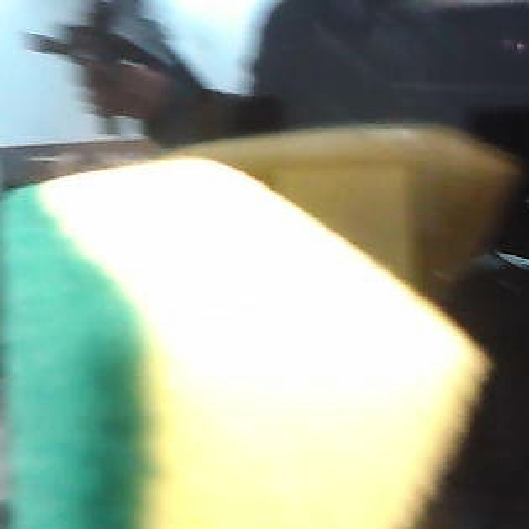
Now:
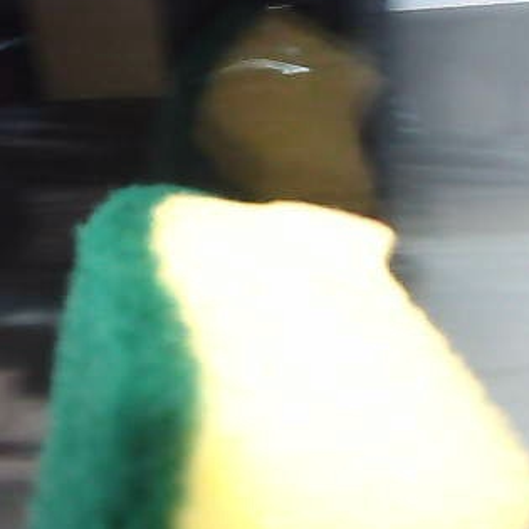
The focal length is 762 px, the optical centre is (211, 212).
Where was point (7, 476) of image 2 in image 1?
out of view
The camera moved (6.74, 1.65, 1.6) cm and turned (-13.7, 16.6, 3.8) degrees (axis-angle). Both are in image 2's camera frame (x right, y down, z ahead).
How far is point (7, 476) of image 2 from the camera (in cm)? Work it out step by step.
Same point in image 1: out of view, so can't triangulate
Depth by eye ≈ 85.5 cm
